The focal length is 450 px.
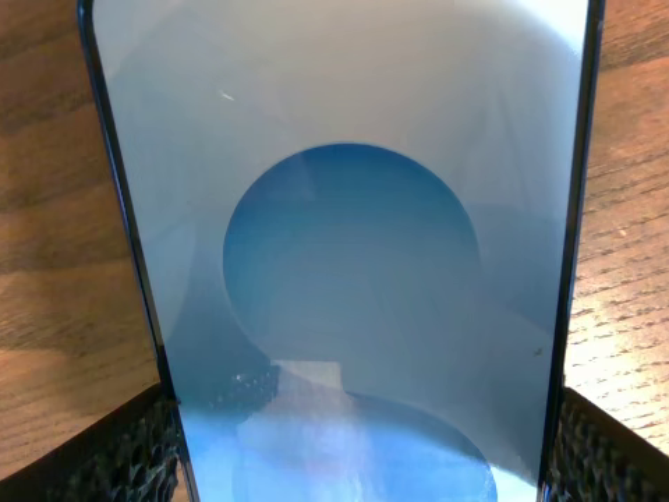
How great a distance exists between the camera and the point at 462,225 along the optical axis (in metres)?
0.079

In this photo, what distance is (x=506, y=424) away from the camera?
0.088 meters

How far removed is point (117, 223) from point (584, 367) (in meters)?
0.096

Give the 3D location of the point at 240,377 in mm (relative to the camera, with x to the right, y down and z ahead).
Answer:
(-18, 25, 91)

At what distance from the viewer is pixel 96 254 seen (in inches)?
3.52

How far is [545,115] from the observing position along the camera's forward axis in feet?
0.239

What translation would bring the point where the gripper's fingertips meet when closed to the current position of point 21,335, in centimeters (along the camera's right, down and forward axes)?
(-7.0, -1.6, 0.2)

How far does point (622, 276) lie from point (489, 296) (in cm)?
2.6

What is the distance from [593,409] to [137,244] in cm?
8.8

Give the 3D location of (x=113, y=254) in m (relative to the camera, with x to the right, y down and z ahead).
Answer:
(-0.042, 0.001, 0.089)

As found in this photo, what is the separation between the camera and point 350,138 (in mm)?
76

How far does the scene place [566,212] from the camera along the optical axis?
78 mm

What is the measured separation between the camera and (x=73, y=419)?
0.339ft

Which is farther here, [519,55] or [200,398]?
[200,398]

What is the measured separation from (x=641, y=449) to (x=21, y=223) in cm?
11.3

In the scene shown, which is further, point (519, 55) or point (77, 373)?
point (77, 373)

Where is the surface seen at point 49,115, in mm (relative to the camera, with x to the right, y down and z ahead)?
(-49, -23, 81)

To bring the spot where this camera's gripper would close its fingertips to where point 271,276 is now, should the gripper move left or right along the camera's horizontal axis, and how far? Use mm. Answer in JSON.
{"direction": "left", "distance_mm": 18}

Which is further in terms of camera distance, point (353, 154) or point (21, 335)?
point (21, 335)

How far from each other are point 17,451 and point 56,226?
5.7 centimetres

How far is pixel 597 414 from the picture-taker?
0.075m

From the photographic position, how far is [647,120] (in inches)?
2.84

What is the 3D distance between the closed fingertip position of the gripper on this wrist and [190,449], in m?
0.037
